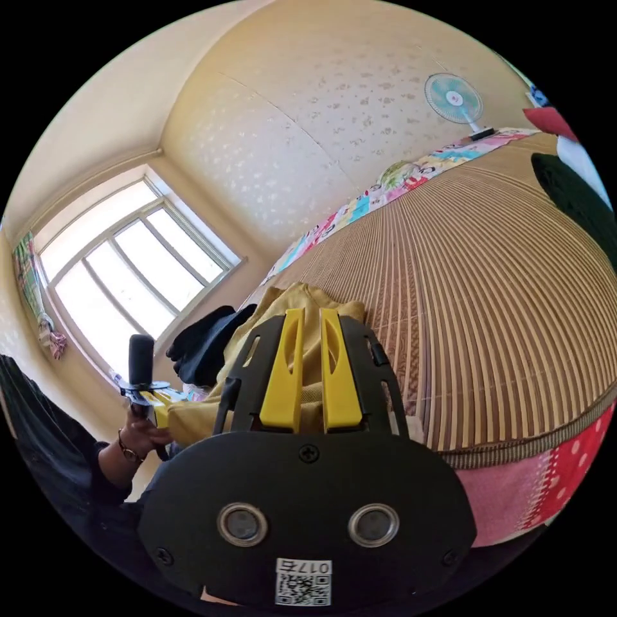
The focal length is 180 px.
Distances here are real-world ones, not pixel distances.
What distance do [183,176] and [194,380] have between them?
2.718 meters

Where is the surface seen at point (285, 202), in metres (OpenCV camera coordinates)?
(-0.248, -1.159, 1.642)

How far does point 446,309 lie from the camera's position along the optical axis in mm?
169

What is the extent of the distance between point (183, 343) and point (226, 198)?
191.9cm

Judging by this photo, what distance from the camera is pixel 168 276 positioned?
1.626 meters

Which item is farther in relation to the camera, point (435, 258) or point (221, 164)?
point (221, 164)

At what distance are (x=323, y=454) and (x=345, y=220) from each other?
1137 millimetres

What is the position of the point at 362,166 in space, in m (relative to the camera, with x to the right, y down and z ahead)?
(0.435, -1.241, 1.164)

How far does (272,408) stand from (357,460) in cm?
3.6

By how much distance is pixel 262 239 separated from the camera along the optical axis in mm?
2067

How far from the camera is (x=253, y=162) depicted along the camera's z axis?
1384mm

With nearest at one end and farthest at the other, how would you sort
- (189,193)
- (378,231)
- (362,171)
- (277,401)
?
(277,401)
(378,231)
(362,171)
(189,193)

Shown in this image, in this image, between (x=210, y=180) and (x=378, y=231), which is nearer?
(x=378, y=231)

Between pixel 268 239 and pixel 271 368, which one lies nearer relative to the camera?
pixel 271 368

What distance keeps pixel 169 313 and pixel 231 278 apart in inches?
30.14

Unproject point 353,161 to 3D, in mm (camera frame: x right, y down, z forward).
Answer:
(366, -1281, 1158)

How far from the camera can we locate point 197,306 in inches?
62.15

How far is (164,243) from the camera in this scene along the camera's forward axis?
5.445 ft

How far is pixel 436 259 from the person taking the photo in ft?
0.773

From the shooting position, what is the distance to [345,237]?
0.698 m

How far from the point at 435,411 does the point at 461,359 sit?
51 mm

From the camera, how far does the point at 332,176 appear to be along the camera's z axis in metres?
1.315

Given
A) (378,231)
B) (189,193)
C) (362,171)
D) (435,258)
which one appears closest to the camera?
(435,258)
